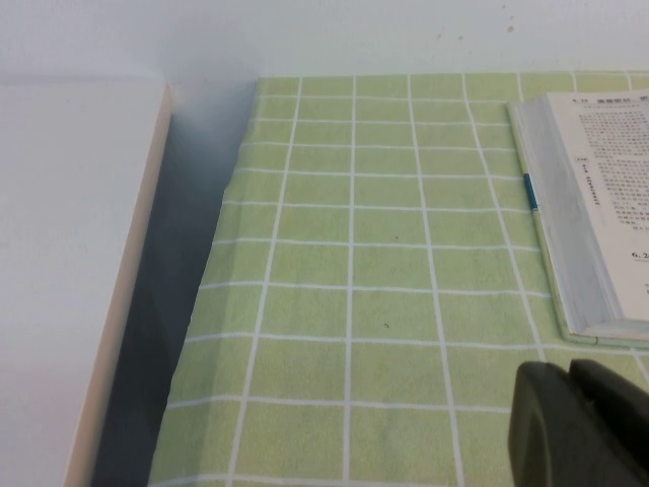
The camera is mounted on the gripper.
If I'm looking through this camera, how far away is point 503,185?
About 43.8 cm.
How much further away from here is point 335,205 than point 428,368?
About 11.3 cm.
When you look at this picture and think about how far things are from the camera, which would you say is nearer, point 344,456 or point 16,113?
Point 344,456.
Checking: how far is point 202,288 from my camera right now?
About 35.9 cm.
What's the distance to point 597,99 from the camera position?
About 50.7 cm.
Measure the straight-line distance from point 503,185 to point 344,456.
About 24.8 cm.
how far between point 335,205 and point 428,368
About 15.2 cm.
